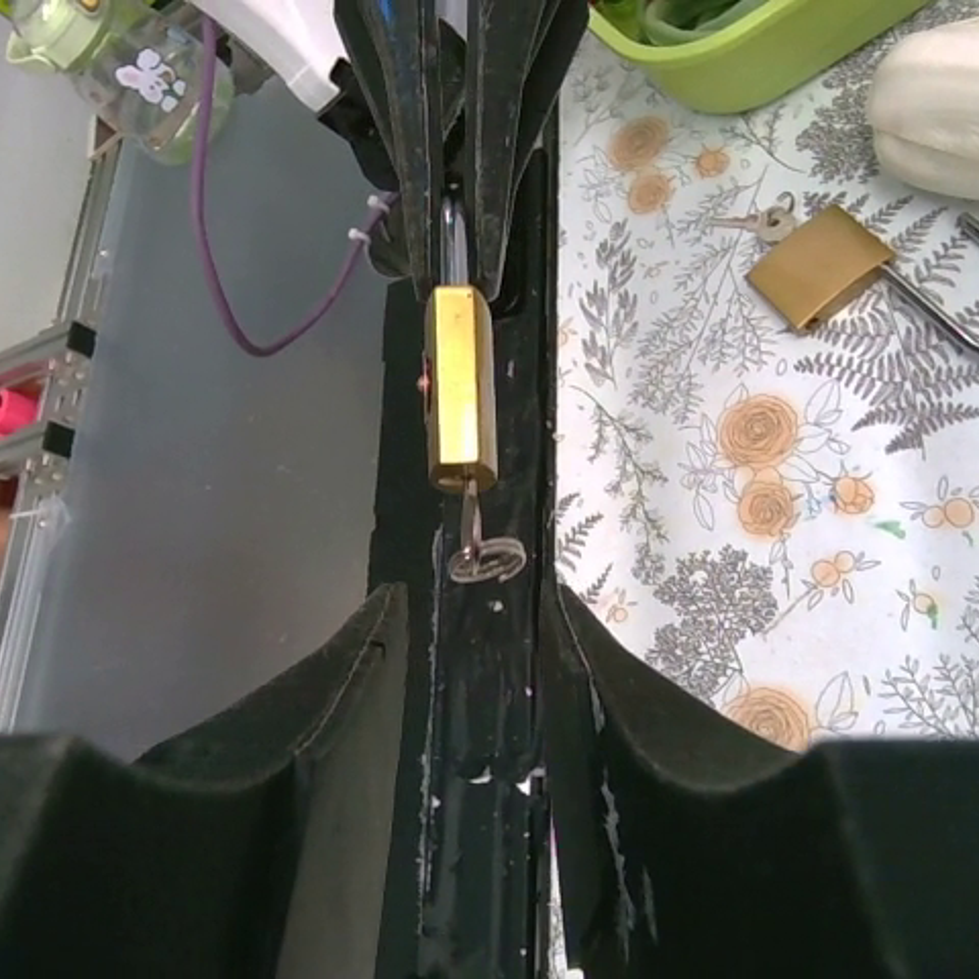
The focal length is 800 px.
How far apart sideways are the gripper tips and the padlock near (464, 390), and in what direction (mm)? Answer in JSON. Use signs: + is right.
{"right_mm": -2}

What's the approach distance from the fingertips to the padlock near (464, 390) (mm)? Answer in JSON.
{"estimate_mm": 19}

